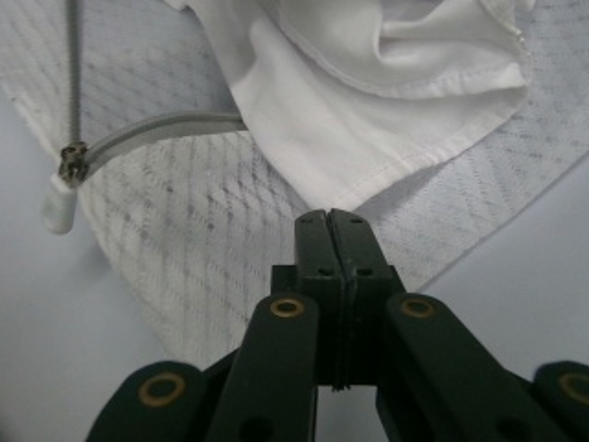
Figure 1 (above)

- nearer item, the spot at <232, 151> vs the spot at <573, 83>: the spot at <232, 151>
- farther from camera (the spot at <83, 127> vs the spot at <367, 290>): the spot at <83, 127>
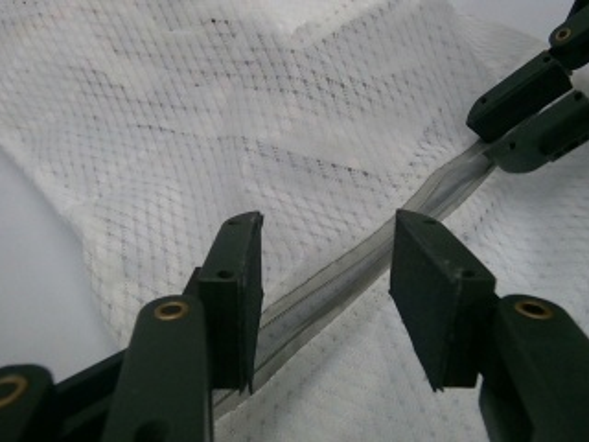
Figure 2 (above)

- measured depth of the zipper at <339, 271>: 167 millimetres
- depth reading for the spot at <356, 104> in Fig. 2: 208 millimetres
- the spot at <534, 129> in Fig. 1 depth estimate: 130 millimetres
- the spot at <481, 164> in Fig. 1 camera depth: 129 millimetres
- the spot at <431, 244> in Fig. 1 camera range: 123 millimetres
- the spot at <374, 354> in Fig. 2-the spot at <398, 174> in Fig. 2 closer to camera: the spot at <374, 354> in Fig. 2
